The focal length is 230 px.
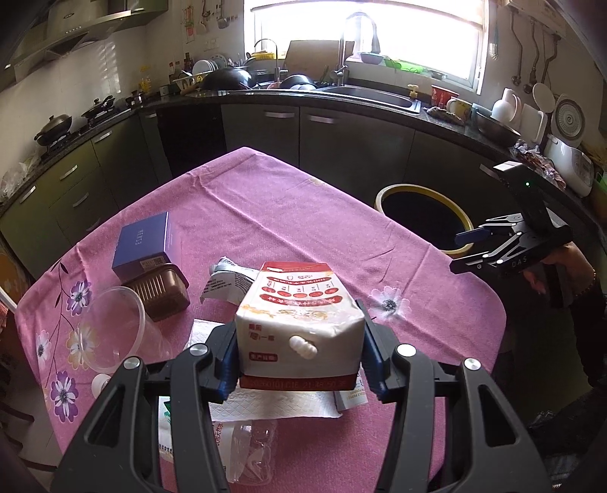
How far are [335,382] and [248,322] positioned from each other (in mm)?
44

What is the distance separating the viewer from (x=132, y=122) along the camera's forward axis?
112.5 cm

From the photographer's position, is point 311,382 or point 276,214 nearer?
point 311,382

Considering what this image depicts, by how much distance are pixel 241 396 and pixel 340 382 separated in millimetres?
84

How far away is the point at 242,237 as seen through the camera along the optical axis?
12.34 inches

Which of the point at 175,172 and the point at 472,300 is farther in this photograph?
the point at 175,172

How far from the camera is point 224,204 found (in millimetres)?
364

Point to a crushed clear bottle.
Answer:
(254, 451)

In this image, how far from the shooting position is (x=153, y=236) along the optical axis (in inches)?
9.32

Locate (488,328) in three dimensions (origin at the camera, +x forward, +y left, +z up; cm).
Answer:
(21.1, -23.5, -10.0)

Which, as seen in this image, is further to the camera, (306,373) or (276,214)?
(276,214)

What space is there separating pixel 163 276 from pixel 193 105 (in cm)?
110.3

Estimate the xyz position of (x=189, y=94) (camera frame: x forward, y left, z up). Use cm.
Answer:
(96.3, 61.0, 83.7)

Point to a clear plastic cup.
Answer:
(110, 326)

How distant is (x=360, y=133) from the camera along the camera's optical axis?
2.272 ft

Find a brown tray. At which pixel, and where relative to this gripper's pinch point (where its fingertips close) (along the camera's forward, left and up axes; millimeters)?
(159, 292), offset (54, 131, -6)

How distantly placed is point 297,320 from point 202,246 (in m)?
0.256

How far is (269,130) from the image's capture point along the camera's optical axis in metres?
0.847

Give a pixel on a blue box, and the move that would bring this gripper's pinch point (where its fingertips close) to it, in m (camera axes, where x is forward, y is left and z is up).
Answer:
(142, 243), offset (0.098, 0.186, 0.041)

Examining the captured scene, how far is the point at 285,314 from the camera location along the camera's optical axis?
0.090m

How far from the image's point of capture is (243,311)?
0.086 metres

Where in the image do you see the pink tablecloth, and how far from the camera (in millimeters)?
(273, 212), 351 millimeters
